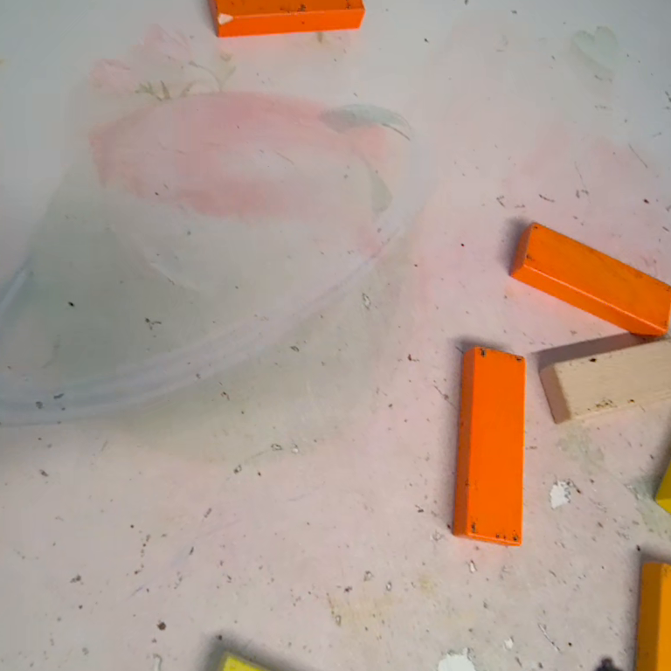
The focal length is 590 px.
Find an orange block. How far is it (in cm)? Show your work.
Pixel: (565, 268)
Endpoints: (518, 247), (670, 317)
Span in the image = √((670 - 518)² + (317 - 247)²) = 167 px
Real span ≈ 9.2 cm
Depth = focal length · real span / span in the image = 590 · 9.2 / 167 = 32.5 cm
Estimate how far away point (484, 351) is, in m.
0.301
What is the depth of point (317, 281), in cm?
31.0
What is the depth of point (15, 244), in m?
0.288
